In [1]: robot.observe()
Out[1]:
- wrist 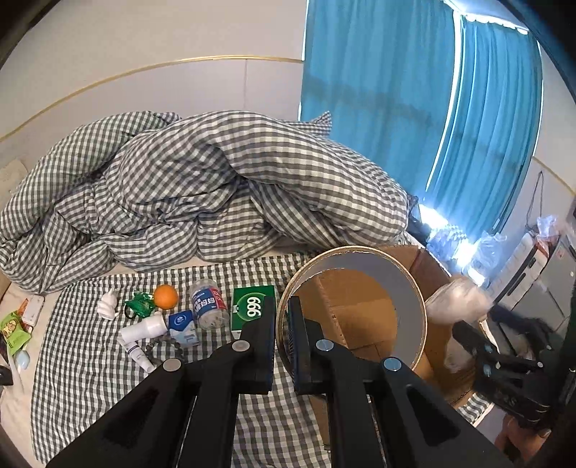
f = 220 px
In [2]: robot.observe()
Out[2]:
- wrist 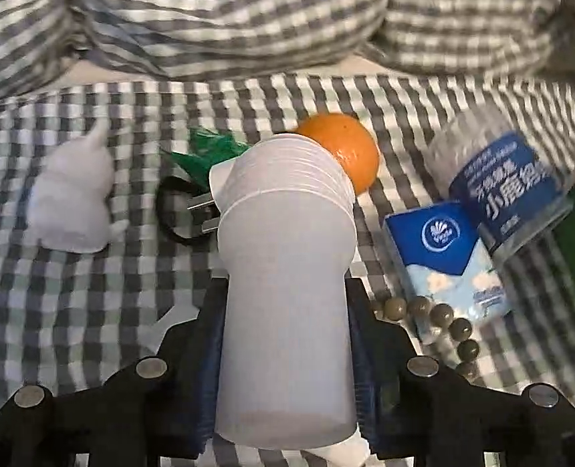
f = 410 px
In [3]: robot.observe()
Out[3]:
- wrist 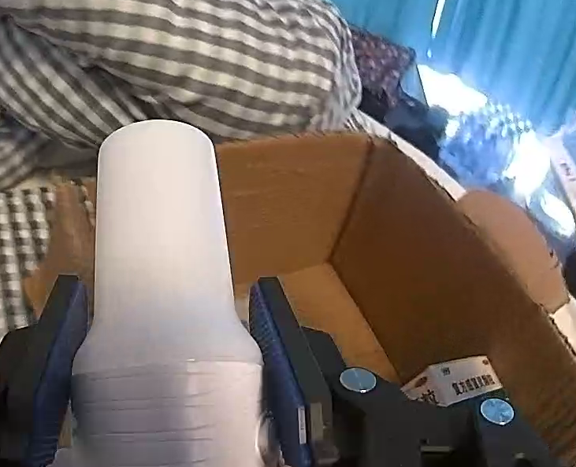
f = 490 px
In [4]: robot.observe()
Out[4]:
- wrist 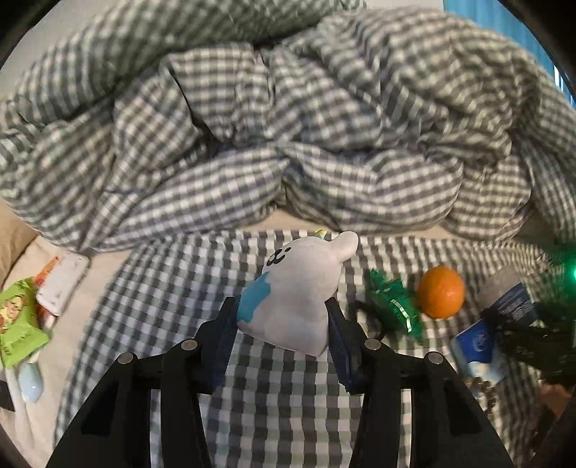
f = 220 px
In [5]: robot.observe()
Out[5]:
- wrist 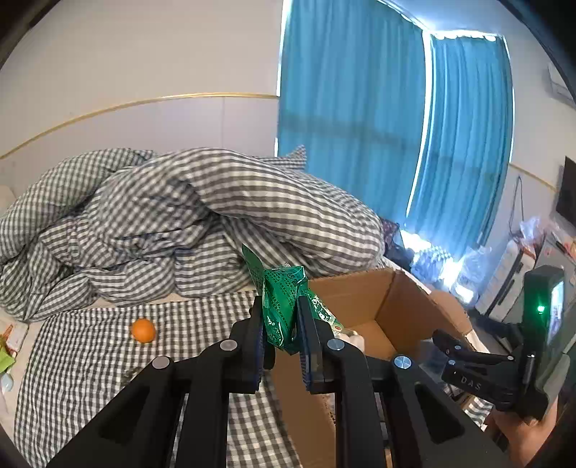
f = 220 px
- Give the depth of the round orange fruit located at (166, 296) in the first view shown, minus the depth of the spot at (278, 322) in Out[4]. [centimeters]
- 31.8 cm
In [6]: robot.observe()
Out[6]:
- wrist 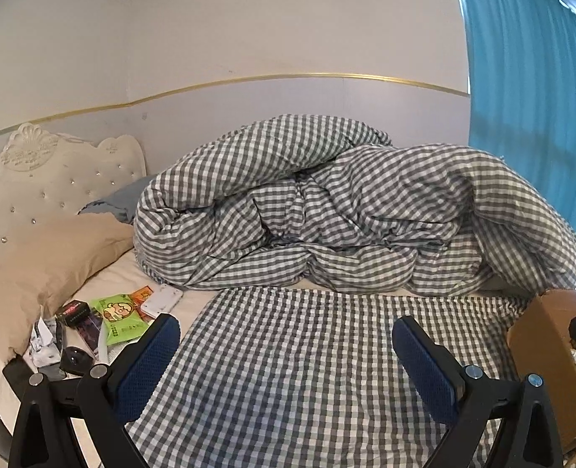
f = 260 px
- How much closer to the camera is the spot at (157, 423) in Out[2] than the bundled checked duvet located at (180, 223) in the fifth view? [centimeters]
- 37.3 cm
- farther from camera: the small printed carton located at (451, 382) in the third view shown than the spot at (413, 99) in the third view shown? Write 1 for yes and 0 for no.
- 0
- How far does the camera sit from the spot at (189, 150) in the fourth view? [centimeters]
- 25.3 cm
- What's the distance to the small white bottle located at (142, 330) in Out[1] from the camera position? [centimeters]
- 34.4 cm
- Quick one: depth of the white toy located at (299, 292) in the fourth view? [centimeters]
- 9.3 cm
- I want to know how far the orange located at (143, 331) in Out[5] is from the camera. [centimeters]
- 37.6 cm
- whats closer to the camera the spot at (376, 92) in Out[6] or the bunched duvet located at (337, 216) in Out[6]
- the bunched duvet located at (337, 216) in Out[6]
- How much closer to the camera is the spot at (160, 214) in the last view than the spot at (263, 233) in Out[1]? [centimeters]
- 7.2 cm
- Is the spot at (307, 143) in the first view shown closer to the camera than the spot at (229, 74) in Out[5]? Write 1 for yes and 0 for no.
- 1
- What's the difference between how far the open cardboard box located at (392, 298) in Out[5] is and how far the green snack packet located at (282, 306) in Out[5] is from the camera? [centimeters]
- 29.9 cm
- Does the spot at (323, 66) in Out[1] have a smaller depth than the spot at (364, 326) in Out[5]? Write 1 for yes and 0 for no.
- 0
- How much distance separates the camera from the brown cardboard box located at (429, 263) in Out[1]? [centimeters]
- 36.0 cm
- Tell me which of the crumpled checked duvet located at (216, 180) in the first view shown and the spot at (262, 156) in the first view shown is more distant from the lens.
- the crumpled checked duvet located at (216, 180) in the first view shown
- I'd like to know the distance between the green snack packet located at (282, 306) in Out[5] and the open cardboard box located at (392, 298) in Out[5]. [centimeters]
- 38.4 cm
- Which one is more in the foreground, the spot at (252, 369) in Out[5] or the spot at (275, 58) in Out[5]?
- the spot at (252, 369) in Out[5]
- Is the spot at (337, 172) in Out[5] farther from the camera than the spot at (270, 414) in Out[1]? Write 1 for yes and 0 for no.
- 1
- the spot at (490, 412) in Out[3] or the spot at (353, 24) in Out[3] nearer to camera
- the spot at (490, 412) in Out[3]
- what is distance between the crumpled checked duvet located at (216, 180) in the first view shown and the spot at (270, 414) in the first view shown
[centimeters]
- 44.6 cm
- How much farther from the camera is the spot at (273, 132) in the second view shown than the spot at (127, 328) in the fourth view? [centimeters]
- 9.4 cm
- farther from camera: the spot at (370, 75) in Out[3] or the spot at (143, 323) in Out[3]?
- the spot at (370, 75) in Out[3]
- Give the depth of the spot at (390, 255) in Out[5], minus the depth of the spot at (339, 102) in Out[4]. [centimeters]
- 159.3 cm
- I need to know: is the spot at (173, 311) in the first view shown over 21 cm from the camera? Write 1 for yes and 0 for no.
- 1
